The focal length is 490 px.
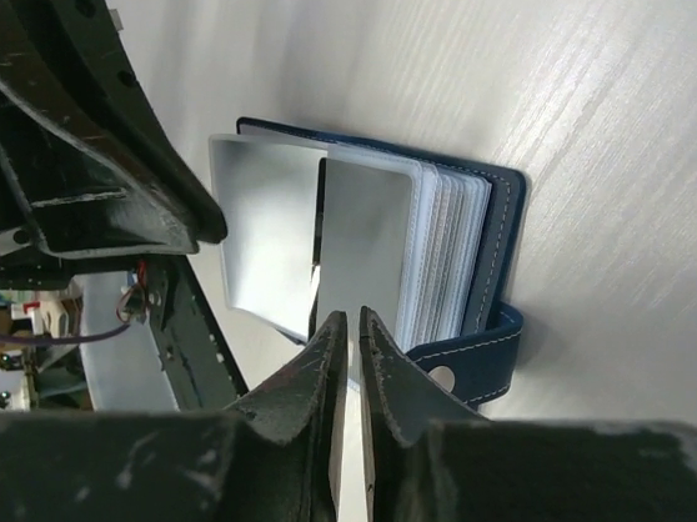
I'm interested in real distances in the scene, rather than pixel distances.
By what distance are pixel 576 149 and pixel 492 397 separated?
7.5 centimetres

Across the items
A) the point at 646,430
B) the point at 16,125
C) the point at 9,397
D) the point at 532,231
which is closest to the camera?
the point at 646,430

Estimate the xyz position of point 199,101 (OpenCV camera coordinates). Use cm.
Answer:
(-10.7, -11.4, 35.2)

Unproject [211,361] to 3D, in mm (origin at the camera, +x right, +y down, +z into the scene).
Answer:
(-103, 76, 374)

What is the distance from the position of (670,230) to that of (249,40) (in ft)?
0.808

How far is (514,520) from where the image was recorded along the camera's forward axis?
0.099 feet

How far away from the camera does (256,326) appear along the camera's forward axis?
0.307 meters

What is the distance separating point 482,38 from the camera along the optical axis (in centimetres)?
15.0

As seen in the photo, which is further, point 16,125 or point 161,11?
point 161,11

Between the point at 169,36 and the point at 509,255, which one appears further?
the point at 169,36

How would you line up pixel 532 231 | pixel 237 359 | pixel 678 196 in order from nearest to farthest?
pixel 678 196 → pixel 532 231 → pixel 237 359

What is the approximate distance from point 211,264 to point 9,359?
9.704 ft

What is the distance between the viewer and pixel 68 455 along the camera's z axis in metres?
0.033

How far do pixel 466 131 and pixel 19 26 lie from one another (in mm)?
166

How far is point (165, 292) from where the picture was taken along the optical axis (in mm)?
434

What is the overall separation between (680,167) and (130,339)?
0.613 meters

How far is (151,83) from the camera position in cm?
44.5

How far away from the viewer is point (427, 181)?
0.157 meters

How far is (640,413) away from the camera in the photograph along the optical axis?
0.121 meters

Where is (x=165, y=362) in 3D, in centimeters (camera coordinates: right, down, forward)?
(-17.0, 9.5, 46.0)

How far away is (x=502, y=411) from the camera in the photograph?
0.512 ft

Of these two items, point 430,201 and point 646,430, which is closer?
point 646,430

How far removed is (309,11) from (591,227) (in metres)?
0.170
